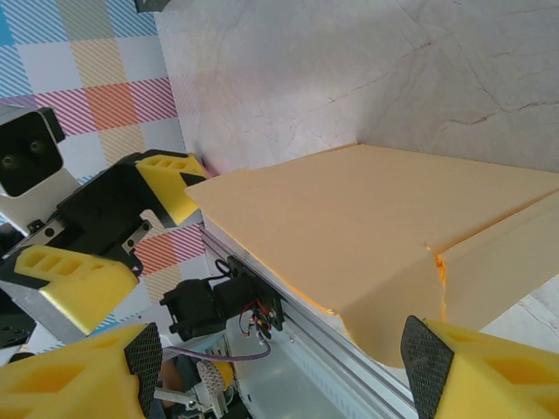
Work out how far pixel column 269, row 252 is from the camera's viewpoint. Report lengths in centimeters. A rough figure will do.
13 centimeters
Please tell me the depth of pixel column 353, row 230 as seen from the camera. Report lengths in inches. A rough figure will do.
5 inches
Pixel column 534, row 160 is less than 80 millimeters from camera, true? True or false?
false
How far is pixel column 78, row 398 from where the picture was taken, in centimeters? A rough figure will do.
6 centimeters
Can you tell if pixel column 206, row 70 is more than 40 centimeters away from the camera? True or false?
true
